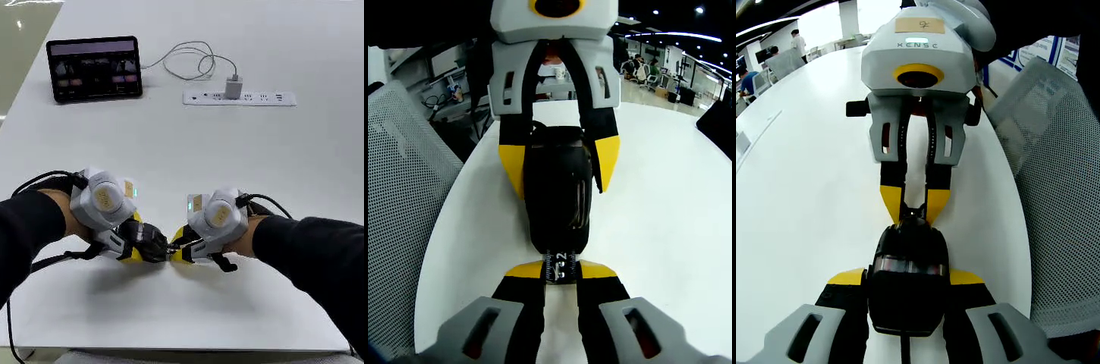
The camera is separated from the black tape measure at (907, 291) by 63 millimetres.
Point (1013, 255) lies at roughly 156 millimetres from the camera.
The camera is separated from point (890, 61) by 71 millimetres.
The depth at point (968, 229) is 173 millimetres.
The Euclidean distance from the black tape measure at (907, 291) to point (1013, 255) measures 157 millimetres.
